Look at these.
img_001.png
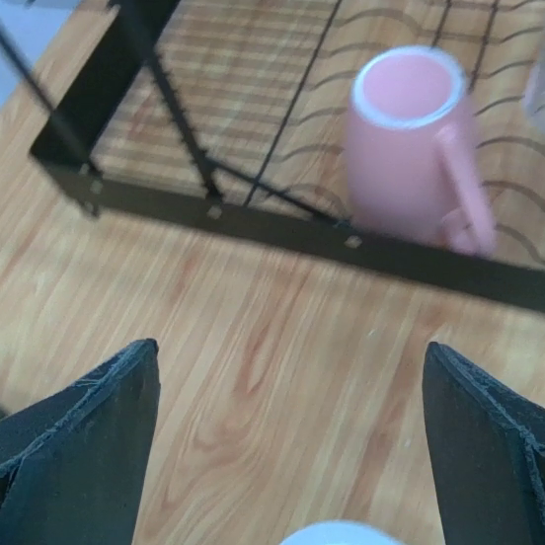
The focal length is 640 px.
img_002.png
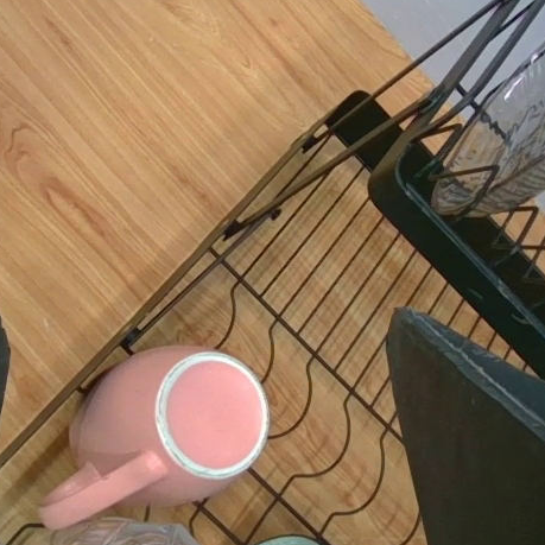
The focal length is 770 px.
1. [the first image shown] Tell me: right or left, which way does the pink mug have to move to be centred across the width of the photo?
Left.
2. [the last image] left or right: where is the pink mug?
Left.
